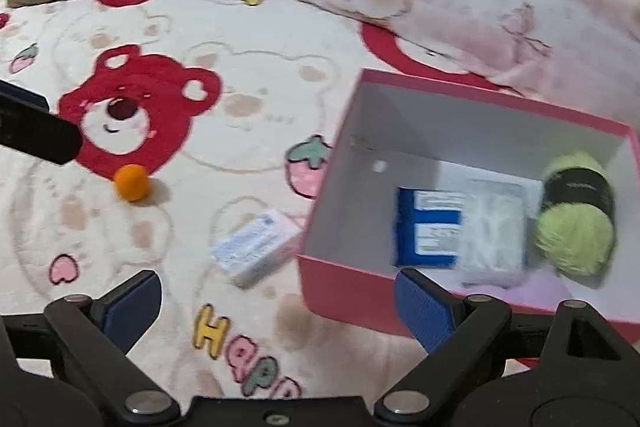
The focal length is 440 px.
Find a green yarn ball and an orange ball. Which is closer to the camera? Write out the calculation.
Green yarn ball: at (575, 217), depth ≈ 30.8 cm
Orange ball: at (131, 182), depth ≈ 44.4 cm
Depths: 30.8 < 44.4
Closer to the camera: green yarn ball
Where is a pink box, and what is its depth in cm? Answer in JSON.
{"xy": [349, 294], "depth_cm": 30.7}
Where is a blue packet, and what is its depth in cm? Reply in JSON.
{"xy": [429, 235], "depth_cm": 37.5}
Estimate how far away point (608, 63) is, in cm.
37.6
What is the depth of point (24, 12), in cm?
76.2
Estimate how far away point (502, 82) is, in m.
0.49
